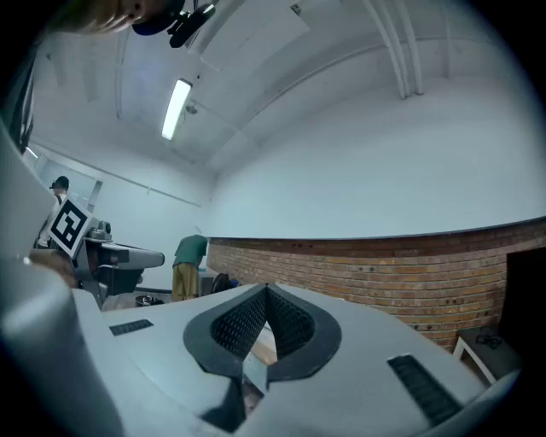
The depth of the surface at (293, 203) is 1.32 metres.
Seen from the camera, the surface at (235, 230) lies at a depth of 1.93 metres.
From the viewpoint of this photo, the surface at (157, 209) is 2.13 metres away.
Looking at the surface at (329, 249) and the surface at (270, 277), the one further back is the surface at (270, 277).
Measured from the camera, the surface at (212, 237) is 2.60 metres away.
The surface at (329, 249) lies at a distance from the surface at (157, 209) of about 3.09 metres.
The camera's distance to the surface at (338, 292) comes out to 0.92 metres.
The Euclidean distance from the surface at (293, 203) to the surface at (270, 277) measures 0.89 metres.
